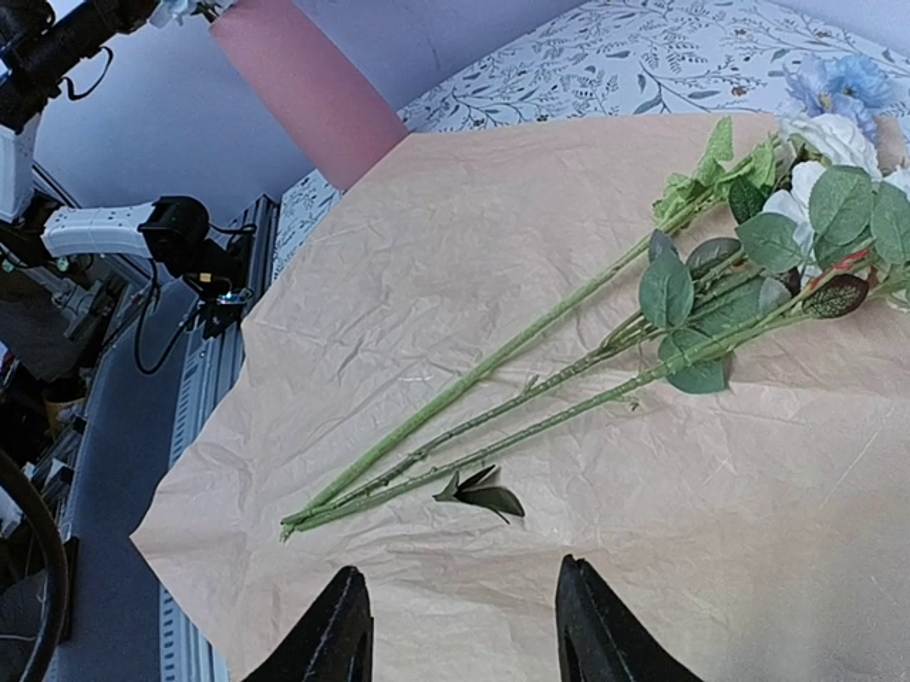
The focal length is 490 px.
To reach the green leaf at <664, 290>, the hand has to go right.
The gap from the gripper tips to the paper at <741, 512> is around 16.0 centimeters.
The up/down move of the end effector in its own frame that lines it up with the green leaf at <664, 290> is 0.7 centimeters up.
Measured along the approach axis, the fingertips are short of the green leaf at <664, 290> by 17.1 centimeters.
